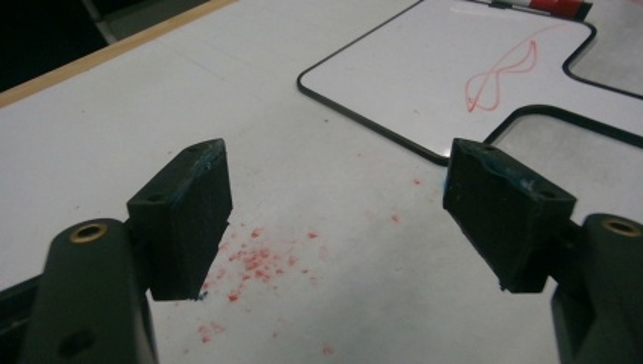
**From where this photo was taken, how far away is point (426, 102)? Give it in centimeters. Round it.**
Relative to the camera, point (426, 102) sits at a depth of 23 centimeters.

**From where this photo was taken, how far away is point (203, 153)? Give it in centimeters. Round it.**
Relative to the camera, point (203, 153) sits at a depth of 10 centimeters.

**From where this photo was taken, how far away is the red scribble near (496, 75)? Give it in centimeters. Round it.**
Relative to the camera, the red scribble near (496, 75) sits at a depth of 24 centimeters.

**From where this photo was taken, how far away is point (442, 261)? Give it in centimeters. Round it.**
Relative to the camera, point (442, 261) sits at a depth of 16 centimeters.

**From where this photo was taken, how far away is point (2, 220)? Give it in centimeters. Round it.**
Relative to the camera, point (2, 220) sits at a depth of 22 centimeters.

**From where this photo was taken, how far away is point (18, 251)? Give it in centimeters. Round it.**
Relative to the camera, point (18, 251) sits at a depth of 20 centimeters.

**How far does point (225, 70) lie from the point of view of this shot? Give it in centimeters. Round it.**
Looking through the camera, point (225, 70) is about 31 centimeters away.

